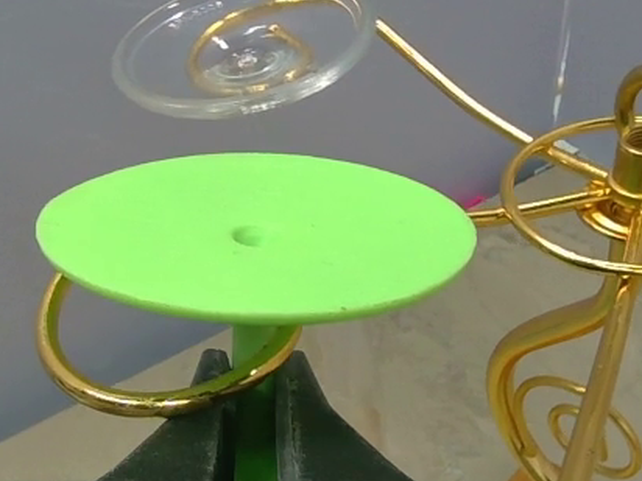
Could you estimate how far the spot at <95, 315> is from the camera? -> It's roughly 0.541 m from the lens.
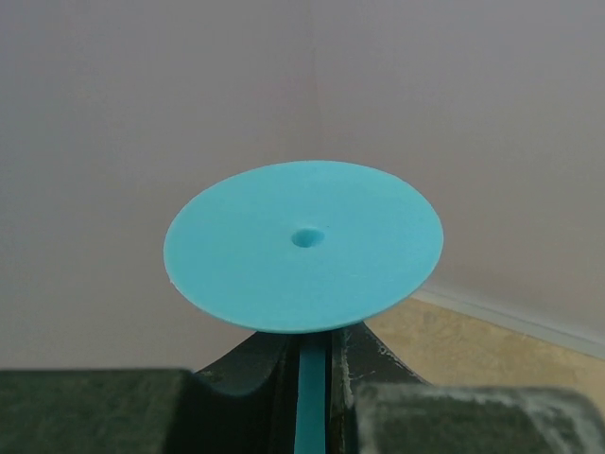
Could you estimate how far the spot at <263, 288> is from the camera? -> It's roughly 0.095 m from the lens.
